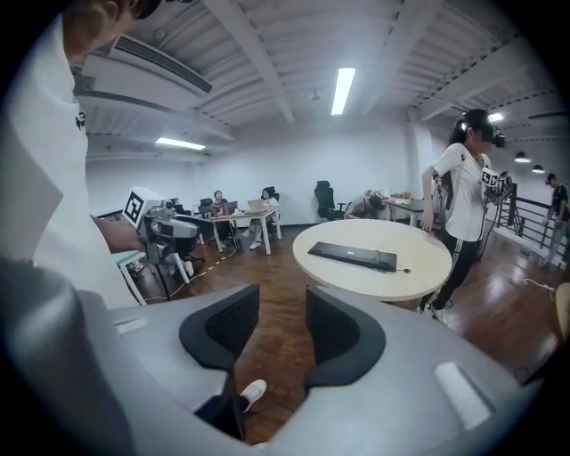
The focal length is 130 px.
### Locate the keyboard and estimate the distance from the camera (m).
column 352, row 256, 0.6 m

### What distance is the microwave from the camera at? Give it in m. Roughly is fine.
Not in the image.

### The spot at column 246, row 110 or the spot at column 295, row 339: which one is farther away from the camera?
spot at column 246, row 110

